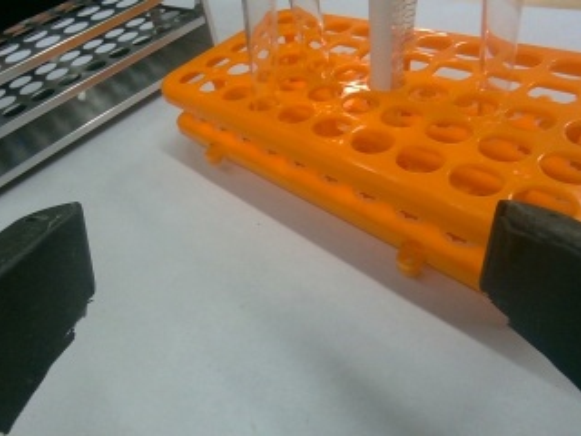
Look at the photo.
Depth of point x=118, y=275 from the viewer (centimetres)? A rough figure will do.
21 cm
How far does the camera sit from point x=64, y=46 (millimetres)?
263 mm
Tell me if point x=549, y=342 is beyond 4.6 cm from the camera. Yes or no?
Yes
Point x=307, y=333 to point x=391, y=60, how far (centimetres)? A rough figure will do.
13 cm
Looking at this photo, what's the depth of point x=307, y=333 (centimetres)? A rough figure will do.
17 cm
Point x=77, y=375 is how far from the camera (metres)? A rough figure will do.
0.17 m
